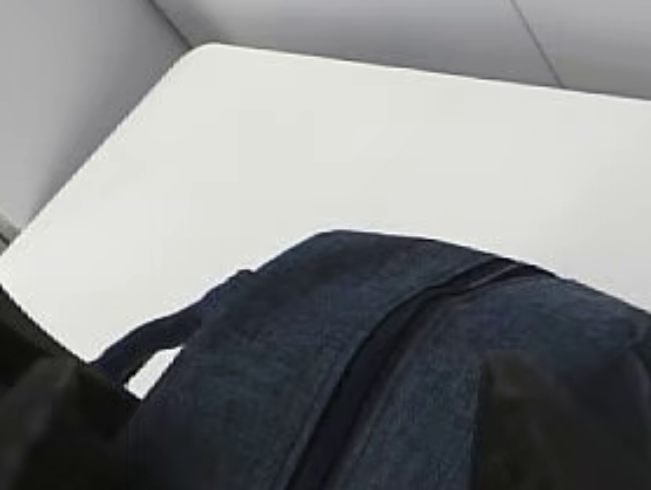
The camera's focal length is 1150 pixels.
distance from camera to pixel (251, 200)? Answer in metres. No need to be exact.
0.76 metres
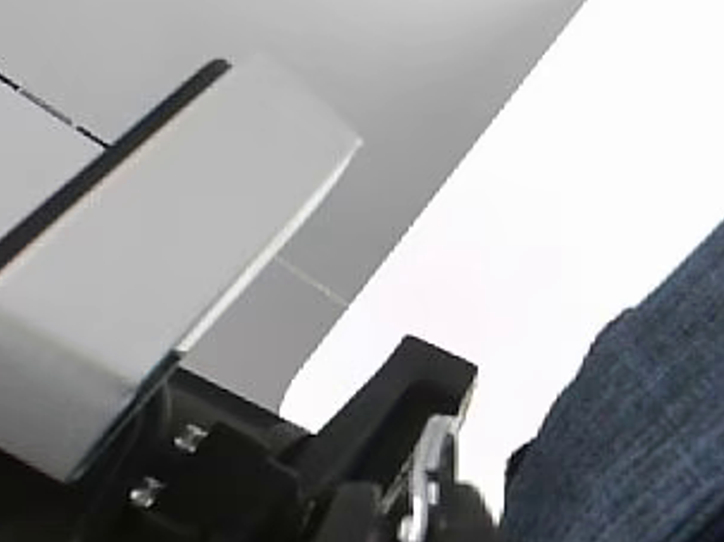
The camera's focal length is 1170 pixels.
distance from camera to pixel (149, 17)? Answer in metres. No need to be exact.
0.91 metres
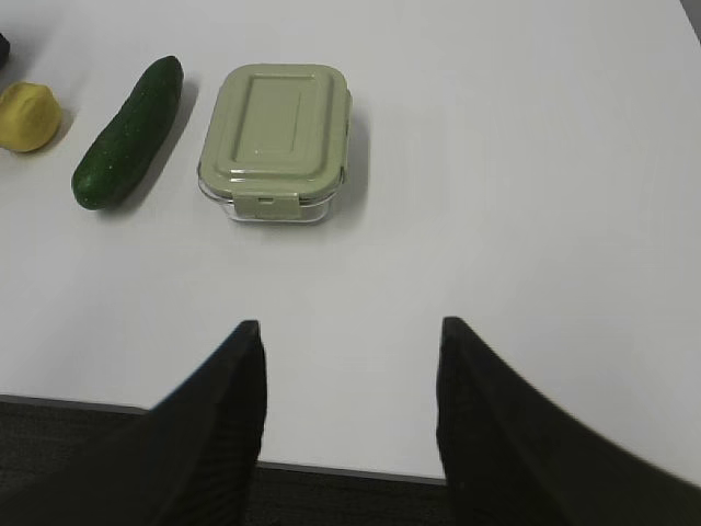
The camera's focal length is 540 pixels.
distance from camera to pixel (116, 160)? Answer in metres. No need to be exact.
0.41 metres
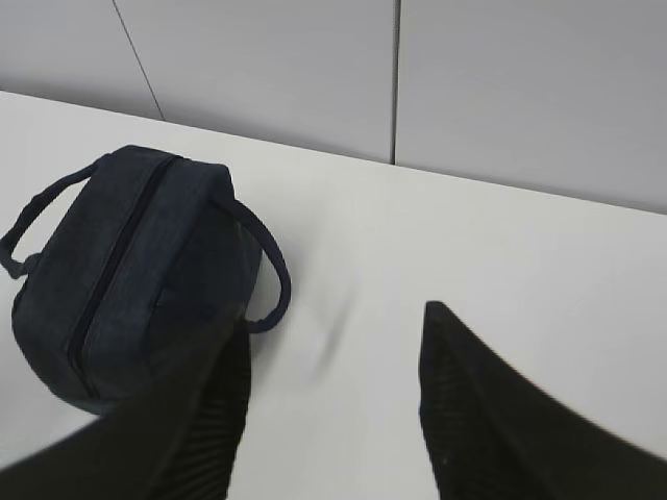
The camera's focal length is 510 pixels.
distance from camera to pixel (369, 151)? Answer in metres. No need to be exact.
0.72 metres
